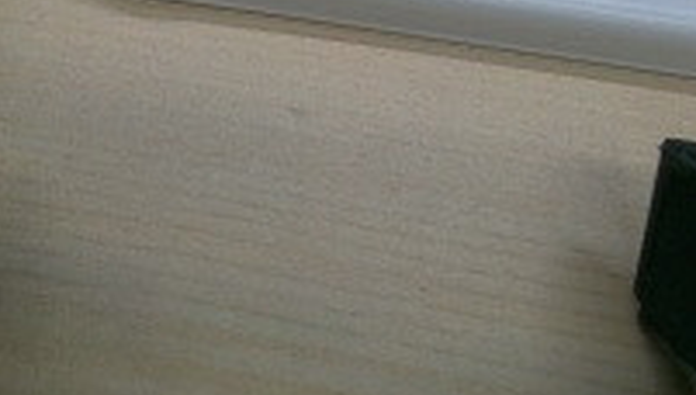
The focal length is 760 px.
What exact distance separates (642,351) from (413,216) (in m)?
0.033

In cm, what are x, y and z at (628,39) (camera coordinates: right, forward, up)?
(4.0, 11.4, 2.3)

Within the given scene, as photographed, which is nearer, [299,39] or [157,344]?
[157,344]

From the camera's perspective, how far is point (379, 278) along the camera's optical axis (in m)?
0.103

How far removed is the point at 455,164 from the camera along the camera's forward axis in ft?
0.364

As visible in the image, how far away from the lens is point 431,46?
118 millimetres

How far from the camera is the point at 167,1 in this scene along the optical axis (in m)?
0.115

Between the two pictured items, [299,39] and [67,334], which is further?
[299,39]

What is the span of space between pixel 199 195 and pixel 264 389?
0.089ft

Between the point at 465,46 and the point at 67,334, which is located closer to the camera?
the point at 67,334

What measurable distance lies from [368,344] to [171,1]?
60mm

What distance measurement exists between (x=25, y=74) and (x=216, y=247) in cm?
4.0

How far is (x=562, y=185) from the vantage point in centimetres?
11.2

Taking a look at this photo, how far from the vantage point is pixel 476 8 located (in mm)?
111

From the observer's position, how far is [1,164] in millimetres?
101

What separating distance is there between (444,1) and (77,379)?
7.2 cm

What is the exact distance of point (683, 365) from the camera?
0.105 m

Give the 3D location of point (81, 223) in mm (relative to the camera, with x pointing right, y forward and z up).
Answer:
(-36, 99, -4)

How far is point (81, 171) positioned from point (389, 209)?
0.142ft

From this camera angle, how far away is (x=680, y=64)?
4.63 inches

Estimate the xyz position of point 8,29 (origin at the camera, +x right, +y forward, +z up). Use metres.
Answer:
(-0.053, 0.109, 0.026)
